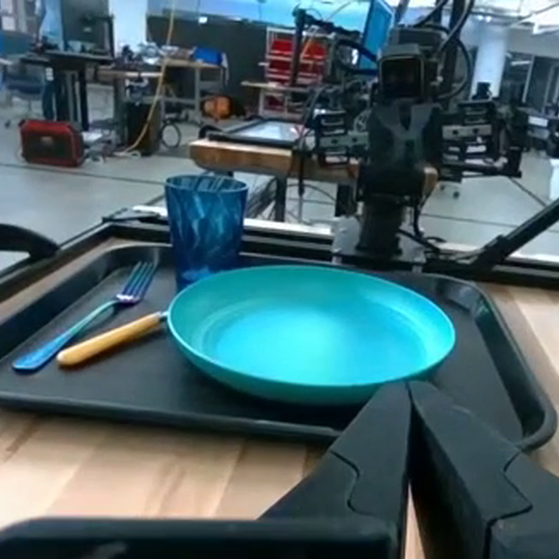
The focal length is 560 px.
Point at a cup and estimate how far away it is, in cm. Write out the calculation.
Location: (205, 219)
Edge pixels: (170, 233), (243, 225)
Size in pixels = √((243 − 170)² + (233 − 225)²) = 73 px
Physical size ≈ 7.8 cm
Depth = focal length × physical size ÷ size in pixels = 560 × 7.8 ÷ 73 = 59.8 cm
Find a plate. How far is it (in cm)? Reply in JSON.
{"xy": [308, 330], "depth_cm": 53.6}
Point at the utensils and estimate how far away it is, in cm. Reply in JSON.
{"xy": [115, 341], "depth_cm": 46.9}
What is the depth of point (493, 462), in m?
0.07
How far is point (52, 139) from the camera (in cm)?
501.0
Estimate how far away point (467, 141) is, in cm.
59.0
